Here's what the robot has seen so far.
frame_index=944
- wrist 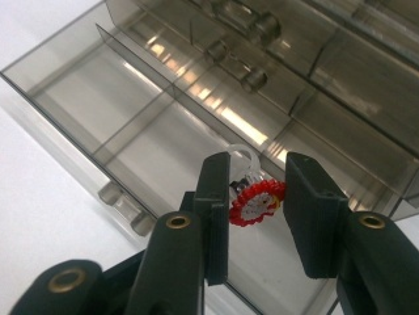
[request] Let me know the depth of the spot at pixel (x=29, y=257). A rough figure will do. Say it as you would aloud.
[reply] Sixteen centimetres.
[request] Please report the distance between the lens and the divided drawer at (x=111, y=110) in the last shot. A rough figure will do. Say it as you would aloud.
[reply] Nineteen centimetres.
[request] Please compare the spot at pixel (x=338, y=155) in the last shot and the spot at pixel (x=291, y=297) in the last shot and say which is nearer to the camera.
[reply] The spot at pixel (x=291, y=297) in the last shot.
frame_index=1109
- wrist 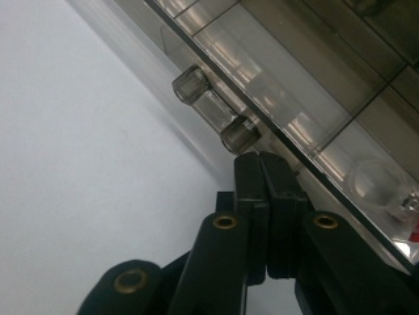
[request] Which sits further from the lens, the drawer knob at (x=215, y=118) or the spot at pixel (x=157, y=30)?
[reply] The spot at pixel (x=157, y=30).
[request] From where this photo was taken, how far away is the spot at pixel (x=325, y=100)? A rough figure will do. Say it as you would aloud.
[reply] Twelve centimetres.
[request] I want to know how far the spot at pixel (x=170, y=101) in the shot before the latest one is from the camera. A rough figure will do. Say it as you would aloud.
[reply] Twenty centimetres.
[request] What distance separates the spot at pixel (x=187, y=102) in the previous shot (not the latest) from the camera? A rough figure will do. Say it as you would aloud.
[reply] Twenty centimetres.
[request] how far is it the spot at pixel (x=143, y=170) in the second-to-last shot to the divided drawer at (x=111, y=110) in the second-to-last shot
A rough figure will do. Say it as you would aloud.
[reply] Five centimetres.
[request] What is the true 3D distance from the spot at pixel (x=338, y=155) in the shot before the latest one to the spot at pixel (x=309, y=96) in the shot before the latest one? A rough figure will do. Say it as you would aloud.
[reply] Seven centimetres.
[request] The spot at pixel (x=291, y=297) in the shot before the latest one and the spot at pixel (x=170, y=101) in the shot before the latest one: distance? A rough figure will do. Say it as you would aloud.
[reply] Fourteen centimetres.
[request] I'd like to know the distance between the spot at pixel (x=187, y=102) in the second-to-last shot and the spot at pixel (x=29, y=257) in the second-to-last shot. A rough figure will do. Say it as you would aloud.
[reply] Thirteen centimetres.
